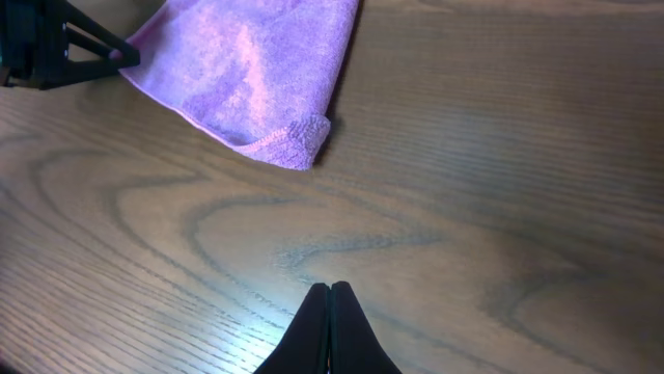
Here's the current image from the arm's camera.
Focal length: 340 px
Which is the more faraway one, the spot at x=252, y=193 or the spot at x=448, y=194? Answer in JSON.
Answer:
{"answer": "spot at x=252, y=193"}
Could you work out the distance between the spot at x=252, y=193 and the spot at x=354, y=121? (in centimetres) Answer in JSON.
Answer:
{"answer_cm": 9.9}
Does the spot at x=418, y=300 lie farther from the camera than the spot at x=354, y=121? Answer in JSON.
Answer:
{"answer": false}
What's the range from the camera to the spot at x=541, y=32? (in centimetres) Answer in JSON.
Answer:
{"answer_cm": 24.5}
Please estimate how far the spot at x=418, y=300 lies from the spot at x=254, y=41. (in centimetres) Answer in JSON.
Answer:
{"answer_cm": 25.1}
Measure the straight-line distance from the spot at x=541, y=32 to the spot at x=448, y=194. (in centimetres) Answer in JSON.
Answer:
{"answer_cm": 14.0}
